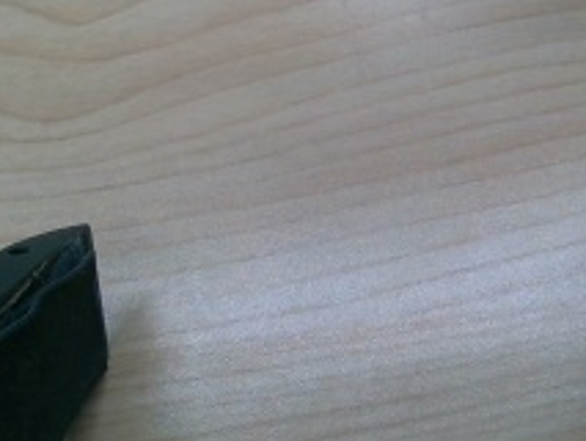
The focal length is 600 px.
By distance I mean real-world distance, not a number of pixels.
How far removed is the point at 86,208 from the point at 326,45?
0.075 m

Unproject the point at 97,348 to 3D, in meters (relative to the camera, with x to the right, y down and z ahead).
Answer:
(-0.031, 0.020, 0.096)

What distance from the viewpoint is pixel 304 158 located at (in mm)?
148

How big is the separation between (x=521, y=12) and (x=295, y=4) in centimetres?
6.3

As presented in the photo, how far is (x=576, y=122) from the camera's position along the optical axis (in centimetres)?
14.9

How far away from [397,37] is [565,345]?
3.59 inches

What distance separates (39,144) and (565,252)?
0.131 meters

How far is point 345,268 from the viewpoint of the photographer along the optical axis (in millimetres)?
136

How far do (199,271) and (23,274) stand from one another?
59 millimetres

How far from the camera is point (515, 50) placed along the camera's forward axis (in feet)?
0.522

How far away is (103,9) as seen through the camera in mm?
172

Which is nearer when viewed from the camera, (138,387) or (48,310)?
(48,310)

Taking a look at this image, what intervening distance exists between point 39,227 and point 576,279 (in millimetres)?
125

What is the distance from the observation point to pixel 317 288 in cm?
13.4

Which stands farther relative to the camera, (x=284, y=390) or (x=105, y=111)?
(x=105, y=111)

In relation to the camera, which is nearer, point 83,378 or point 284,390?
point 83,378

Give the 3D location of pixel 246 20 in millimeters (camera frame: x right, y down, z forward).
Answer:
(-12, -55, 168)

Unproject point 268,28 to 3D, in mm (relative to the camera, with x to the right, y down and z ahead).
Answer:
(-6, -52, 166)

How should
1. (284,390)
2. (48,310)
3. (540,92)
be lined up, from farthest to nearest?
(540,92) > (284,390) > (48,310)

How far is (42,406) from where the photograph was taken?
8.1cm

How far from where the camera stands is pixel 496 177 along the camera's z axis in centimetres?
14.3

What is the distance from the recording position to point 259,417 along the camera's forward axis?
124 millimetres

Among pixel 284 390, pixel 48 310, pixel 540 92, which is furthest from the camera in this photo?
pixel 540 92
